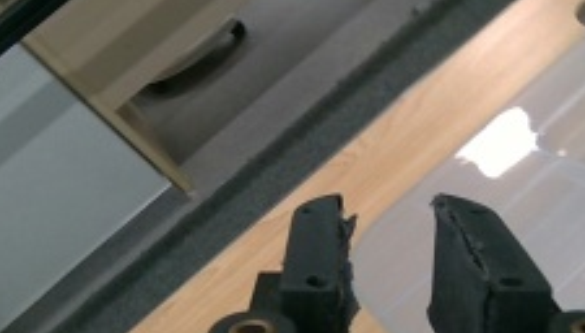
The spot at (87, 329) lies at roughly 58.1 in from the camera.
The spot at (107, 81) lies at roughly 54.9 in from the camera.
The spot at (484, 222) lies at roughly 3.7 in from the camera.
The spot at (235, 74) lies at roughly 74.8 in from the camera.
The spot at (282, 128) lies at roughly 63.2 in from the camera.
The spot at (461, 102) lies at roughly 20.1 in from the camera.
